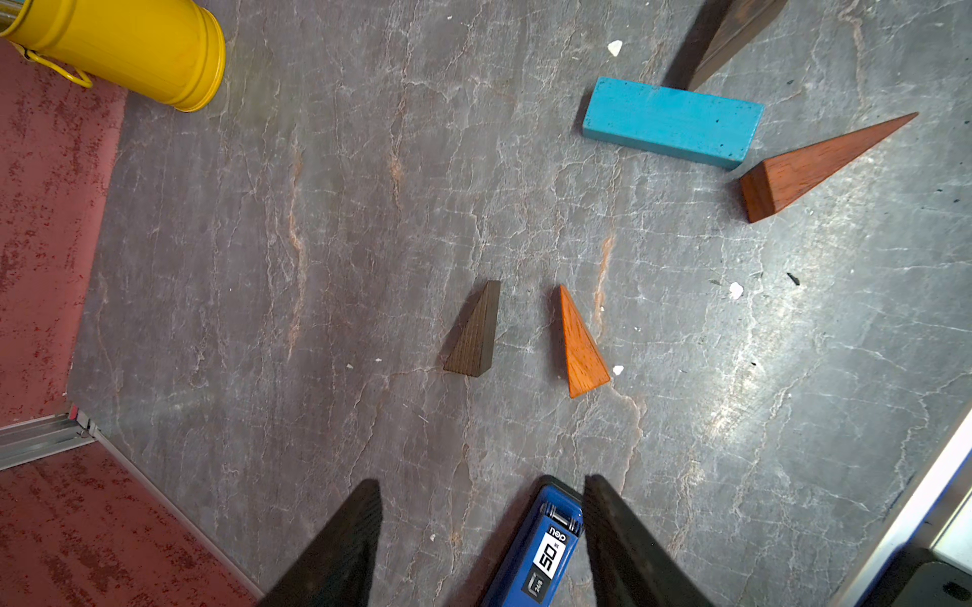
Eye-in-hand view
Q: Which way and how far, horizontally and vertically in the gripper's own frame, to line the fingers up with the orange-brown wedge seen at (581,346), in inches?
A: To center the orange-brown wedge seen at (581,346) on the tool axis, the gripper moves 2.3 in to the right and 0.9 in down.
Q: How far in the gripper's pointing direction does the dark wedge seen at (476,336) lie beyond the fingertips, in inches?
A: For the fingertips to be even with the dark wedge seen at (476,336), the arm must advance 4.9 in.
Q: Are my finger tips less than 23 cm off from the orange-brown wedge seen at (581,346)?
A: yes
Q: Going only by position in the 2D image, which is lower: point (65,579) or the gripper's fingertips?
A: In the 2D image, point (65,579) appears lower than the gripper's fingertips.
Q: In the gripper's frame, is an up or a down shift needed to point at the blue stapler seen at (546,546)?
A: To aim directly at the blue stapler seen at (546,546), the end effector must shift, in its own frame, down.
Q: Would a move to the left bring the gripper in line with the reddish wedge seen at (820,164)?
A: no
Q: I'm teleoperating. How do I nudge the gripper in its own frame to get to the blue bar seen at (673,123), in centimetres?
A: The hand-frame displacement from the fingertips to the blue bar seen at (673,123) is 10.9 cm to the right, 8.5 cm up and 15.4 cm forward.
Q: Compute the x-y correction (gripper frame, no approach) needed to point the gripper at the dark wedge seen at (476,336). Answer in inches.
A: The in-plane displacement from the gripper axis to the dark wedge seen at (476,336) amounts to 0.2 in to the left and 1.2 in down.
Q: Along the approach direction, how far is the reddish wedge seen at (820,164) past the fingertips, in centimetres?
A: For the fingertips to be even with the reddish wedge seen at (820,164), the arm must advance 11.0 cm.
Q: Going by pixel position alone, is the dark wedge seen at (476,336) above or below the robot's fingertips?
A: In the image, the dark wedge seen at (476,336) is above the robot's fingertips.
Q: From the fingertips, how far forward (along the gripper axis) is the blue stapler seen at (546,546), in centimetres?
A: Moving straight along its axis, the tool tip reaches the level of the blue stapler seen at (546,546) after 5.7 cm.
